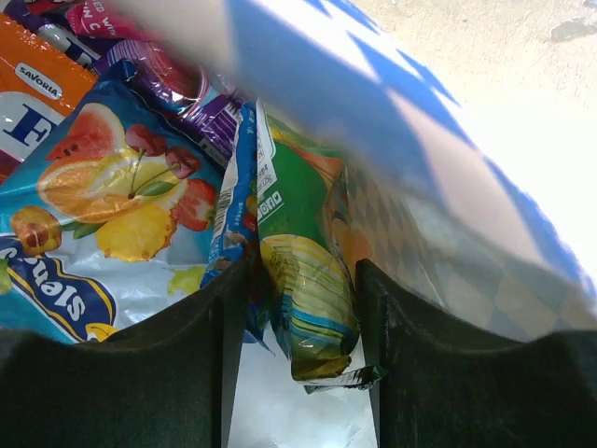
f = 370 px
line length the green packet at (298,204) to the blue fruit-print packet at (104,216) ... 11.7 cm
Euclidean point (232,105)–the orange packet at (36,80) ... 10.4 cm
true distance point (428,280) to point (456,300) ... 2.0 cm
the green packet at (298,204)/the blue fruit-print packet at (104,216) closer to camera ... the green packet
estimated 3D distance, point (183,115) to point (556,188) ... 22.4 cm
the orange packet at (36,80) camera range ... 19.4 cm
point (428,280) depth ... 22.6 cm
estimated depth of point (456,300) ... 22.2 cm
